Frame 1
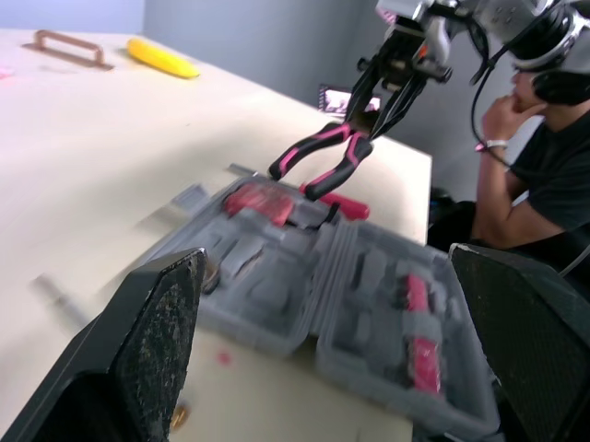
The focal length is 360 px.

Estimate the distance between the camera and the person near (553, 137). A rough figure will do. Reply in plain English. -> The camera is separated from the person near (553, 137) by 0.85m.
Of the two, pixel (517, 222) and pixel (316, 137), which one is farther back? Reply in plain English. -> Between pixel (316, 137) and pixel (517, 222), the one that lies farther from the camera is pixel (517, 222).
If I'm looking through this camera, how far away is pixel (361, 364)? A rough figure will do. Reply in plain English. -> From the lens, pixel (361, 364) is about 0.22m away.
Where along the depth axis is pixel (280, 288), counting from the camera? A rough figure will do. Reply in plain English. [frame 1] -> Pixel (280, 288) appears at a camera distance of 0.27m.
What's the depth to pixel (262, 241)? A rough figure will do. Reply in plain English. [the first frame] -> The depth of pixel (262, 241) is 0.31m.
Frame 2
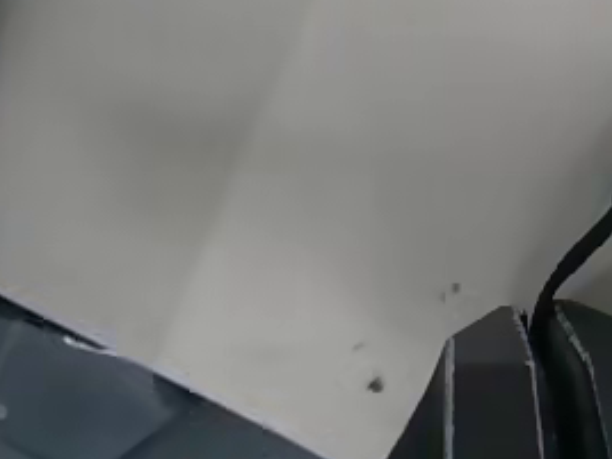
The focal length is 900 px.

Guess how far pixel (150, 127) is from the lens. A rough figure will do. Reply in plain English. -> Seen from the camera, pixel (150, 127) lies at a depth of 0.12m.
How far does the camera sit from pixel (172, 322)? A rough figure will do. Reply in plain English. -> Measured from the camera, pixel (172, 322) is 0.12m away.
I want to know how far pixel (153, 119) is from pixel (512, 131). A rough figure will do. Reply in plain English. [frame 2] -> Pixel (512, 131) lies at a distance from pixel (153, 119) of about 0.05m.
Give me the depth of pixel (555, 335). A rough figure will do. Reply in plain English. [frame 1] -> Looking through the camera, pixel (555, 335) is about 0.06m away.
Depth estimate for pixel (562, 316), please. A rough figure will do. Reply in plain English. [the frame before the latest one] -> The distance from the camera to pixel (562, 316) is 0.06m.
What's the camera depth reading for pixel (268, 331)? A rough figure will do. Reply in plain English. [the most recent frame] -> The camera is separated from pixel (268, 331) by 0.11m.
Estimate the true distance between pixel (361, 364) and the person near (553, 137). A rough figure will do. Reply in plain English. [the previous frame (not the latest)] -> The direct distance between pixel (361, 364) and the person near (553, 137) works out to 0.90m.
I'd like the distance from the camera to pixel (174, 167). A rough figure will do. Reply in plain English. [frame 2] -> The depth at pixel (174, 167) is 0.12m.
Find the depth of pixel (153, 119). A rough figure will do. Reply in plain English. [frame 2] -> The depth of pixel (153, 119) is 0.12m.
